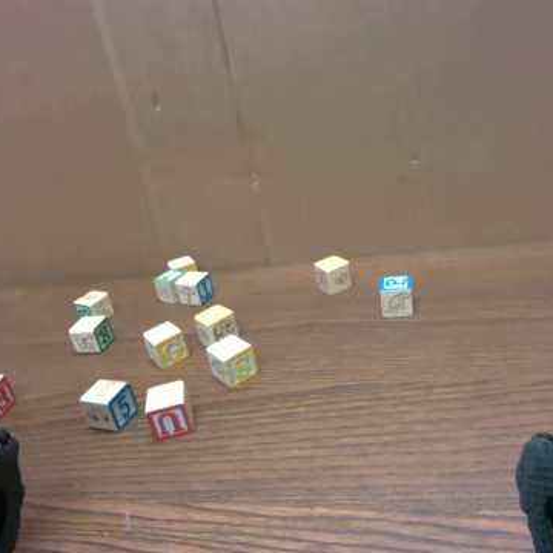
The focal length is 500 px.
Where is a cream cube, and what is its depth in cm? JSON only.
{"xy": [232, 360], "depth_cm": 42.2}
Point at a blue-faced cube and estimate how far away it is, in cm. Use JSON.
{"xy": [397, 284], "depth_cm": 48.1}
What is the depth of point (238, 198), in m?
0.632
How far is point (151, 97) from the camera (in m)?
0.594
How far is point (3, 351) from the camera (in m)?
0.571
